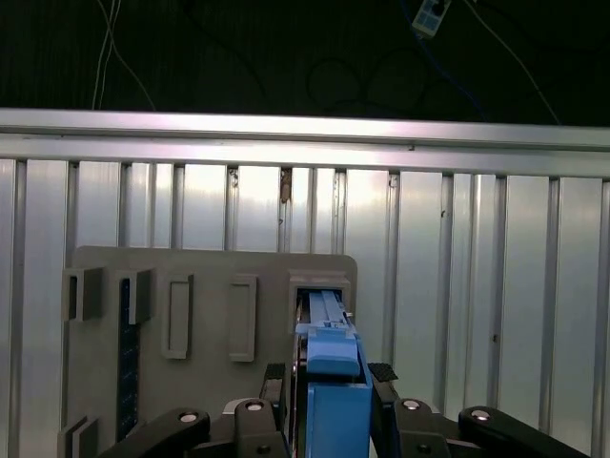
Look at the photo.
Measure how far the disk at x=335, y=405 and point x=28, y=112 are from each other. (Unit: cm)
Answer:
30.9
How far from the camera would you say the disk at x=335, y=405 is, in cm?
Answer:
12.1
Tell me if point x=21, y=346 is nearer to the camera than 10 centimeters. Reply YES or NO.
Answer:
NO
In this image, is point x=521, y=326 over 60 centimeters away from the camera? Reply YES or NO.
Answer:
NO
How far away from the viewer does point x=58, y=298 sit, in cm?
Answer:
28.4
